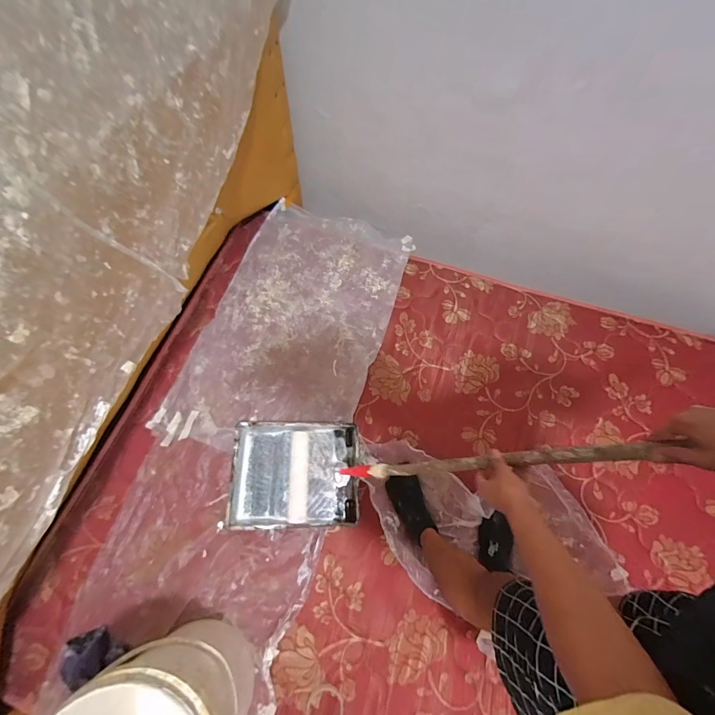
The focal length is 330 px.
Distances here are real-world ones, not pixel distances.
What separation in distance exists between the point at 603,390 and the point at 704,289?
689mm

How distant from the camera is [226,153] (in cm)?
75.9

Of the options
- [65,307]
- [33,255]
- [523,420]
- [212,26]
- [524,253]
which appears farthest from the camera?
[524,253]

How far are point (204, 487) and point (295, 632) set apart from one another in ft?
1.427

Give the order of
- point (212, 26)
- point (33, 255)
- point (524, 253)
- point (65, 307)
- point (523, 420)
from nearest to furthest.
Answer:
point (33, 255), point (65, 307), point (212, 26), point (523, 420), point (524, 253)

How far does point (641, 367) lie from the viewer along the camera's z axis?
1076mm

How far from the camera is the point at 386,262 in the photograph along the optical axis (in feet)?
3.965

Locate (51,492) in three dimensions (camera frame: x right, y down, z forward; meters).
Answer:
(-0.525, 0.231, 0.568)

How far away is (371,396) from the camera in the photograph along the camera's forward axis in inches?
41.51

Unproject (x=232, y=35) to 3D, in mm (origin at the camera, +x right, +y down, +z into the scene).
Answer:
(-254, -652, 671)

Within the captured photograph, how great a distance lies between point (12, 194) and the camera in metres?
0.446

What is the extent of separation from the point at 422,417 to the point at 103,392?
80.6 centimetres

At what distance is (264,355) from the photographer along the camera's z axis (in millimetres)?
1073

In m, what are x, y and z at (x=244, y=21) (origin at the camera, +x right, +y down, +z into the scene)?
(-0.237, -0.702, 0.692)

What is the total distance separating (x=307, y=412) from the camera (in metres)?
1.033

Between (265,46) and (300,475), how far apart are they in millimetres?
1116

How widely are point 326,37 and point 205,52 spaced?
1.767ft

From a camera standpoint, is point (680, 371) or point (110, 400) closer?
point (110, 400)

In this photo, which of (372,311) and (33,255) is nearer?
(33,255)

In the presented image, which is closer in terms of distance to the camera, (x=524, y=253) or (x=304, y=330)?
(x=304, y=330)

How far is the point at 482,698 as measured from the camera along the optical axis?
0.811 meters

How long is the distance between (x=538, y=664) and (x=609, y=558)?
57.7 centimetres

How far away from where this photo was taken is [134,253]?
2.148ft
